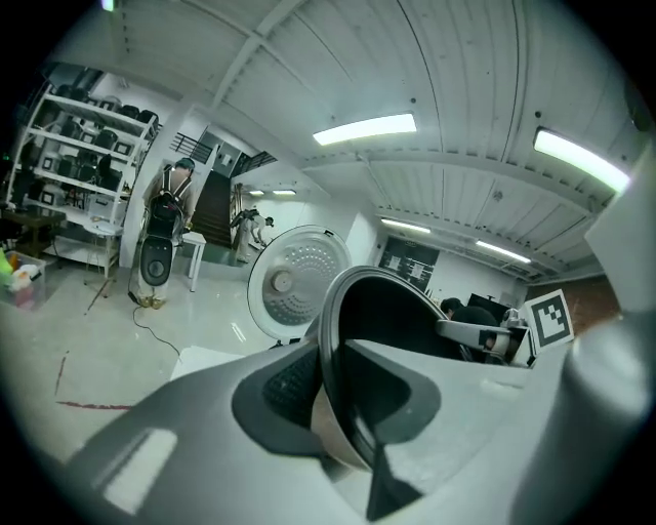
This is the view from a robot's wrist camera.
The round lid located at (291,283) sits 1 foot from the camera.
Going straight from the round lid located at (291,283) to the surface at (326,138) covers 6 feet.
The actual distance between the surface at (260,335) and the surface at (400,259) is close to 15 feet.
